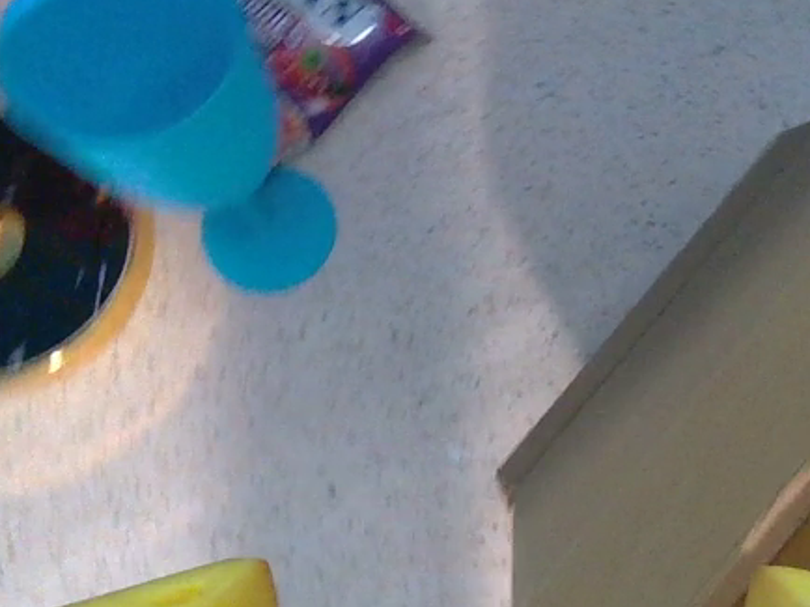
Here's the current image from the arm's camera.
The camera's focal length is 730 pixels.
Q: Is it false that the blue cup sits left of the photo's centre?
A. yes B. no
A: B
Q: Which side of the purple snack packet at [327, 30], right or left in the camera view, faces away from the blue cup?
A. right B. left
A: A
Q: If this were one lens of a stereo pair, which would show the larger disparity between left and right images: the blue cup or the purple snack packet at [327, 30]?
A. the blue cup B. the purple snack packet
A: A
Q: Does the blue cup fail to be nearer the lens than the purple snack packet at [327, 30]?
A. no B. yes
A: A
